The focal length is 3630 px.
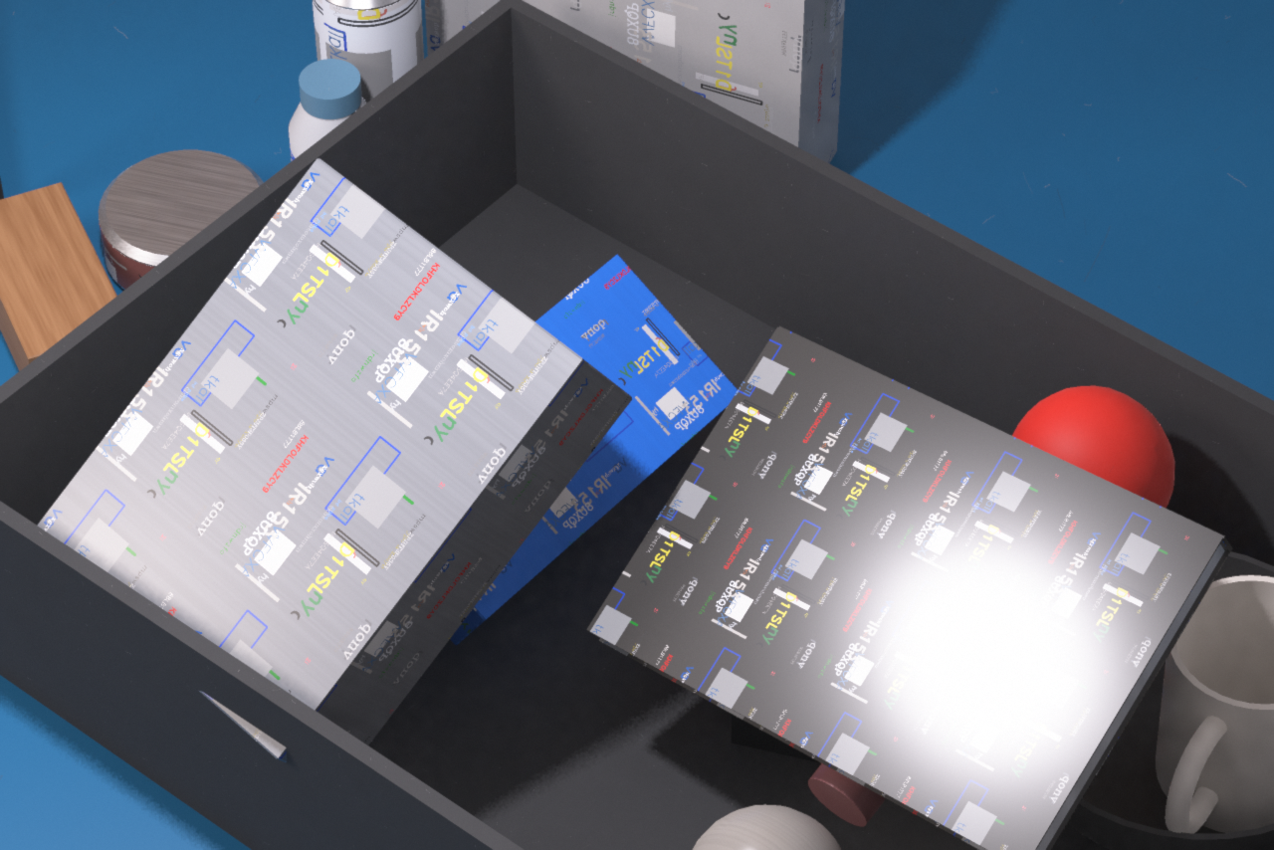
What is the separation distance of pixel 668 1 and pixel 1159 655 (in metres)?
0.477

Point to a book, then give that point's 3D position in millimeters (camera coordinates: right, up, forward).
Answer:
[910,595], at (113, -70, 1496)

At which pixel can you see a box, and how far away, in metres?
[337, 457], 1.517 metres

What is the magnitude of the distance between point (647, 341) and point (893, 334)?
12.7 cm

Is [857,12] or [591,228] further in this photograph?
[857,12]

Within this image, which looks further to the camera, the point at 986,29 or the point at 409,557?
the point at 986,29

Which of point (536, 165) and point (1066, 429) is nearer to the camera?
point (1066, 429)

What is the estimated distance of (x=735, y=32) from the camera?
1766 mm

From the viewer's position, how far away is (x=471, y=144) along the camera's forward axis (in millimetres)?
1802

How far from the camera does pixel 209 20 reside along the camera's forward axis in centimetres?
194.9

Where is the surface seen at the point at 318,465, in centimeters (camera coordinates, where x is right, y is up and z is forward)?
(-13.3, -1.7, 151.9)

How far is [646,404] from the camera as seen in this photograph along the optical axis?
65.43 inches

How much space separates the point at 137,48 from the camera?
1.934 meters

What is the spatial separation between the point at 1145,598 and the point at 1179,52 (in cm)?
55.3

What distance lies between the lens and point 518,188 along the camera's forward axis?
6.082 feet

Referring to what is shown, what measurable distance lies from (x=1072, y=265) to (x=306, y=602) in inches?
19.67

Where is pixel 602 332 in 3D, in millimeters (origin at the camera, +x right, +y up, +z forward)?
(-16, 42, 1667)

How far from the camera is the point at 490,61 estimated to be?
1.779 metres

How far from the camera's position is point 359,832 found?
149.0 centimetres
